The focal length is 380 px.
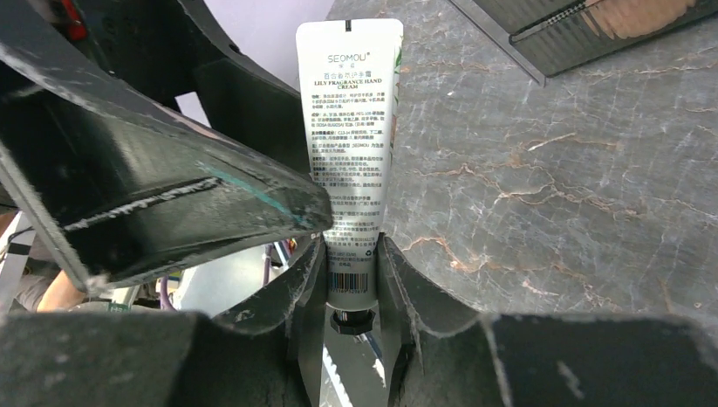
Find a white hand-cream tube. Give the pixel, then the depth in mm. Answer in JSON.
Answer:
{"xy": [349, 122], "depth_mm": 130}

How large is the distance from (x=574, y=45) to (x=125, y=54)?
252 millimetres

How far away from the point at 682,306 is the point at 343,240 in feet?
0.59

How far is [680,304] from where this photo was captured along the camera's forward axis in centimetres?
19.1

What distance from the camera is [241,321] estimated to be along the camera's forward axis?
0.07m

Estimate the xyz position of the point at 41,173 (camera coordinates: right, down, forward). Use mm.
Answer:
(-91, -9, 107)

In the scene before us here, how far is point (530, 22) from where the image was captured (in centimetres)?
22.8

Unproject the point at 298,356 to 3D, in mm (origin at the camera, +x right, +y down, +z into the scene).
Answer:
(-11, 27, 66)

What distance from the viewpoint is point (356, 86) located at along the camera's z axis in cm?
12.7

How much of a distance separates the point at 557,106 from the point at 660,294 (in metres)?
0.14

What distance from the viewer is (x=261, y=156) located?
0.367 feet

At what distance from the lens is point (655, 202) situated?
21.0cm

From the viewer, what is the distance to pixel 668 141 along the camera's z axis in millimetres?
213

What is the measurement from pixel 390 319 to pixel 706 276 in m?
0.19

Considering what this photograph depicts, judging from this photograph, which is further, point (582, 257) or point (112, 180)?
point (582, 257)

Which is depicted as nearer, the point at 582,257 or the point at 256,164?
the point at 256,164

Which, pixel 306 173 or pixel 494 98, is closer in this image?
pixel 306 173

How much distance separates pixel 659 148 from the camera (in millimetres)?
216
